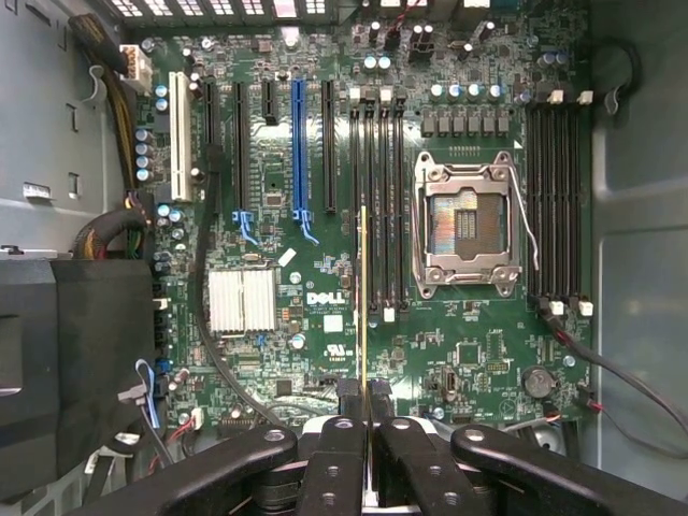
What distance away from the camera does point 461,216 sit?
299 millimetres

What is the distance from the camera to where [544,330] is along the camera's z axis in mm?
305

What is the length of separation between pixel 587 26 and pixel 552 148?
0.092 m

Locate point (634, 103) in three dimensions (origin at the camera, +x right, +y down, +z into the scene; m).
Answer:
(0.184, -0.101, 0.264)

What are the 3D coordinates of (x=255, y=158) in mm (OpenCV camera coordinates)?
(-62, -74, 299)

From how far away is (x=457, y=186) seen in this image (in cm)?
29.5

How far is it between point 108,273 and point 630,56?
33.6cm

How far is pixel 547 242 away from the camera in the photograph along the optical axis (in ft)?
0.980

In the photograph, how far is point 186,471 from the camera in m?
0.088

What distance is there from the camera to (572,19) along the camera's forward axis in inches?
11.79

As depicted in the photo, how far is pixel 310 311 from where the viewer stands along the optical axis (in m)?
0.303

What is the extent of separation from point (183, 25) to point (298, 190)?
0.142 m

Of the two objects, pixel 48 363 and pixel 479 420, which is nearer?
pixel 48 363

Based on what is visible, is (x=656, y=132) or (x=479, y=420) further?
(x=479, y=420)

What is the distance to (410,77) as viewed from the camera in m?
0.299

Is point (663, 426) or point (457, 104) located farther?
point (457, 104)

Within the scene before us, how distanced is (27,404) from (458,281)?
0.250 metres

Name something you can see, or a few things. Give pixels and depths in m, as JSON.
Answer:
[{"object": "shared motherboard", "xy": [324, 355], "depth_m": 0.303}]
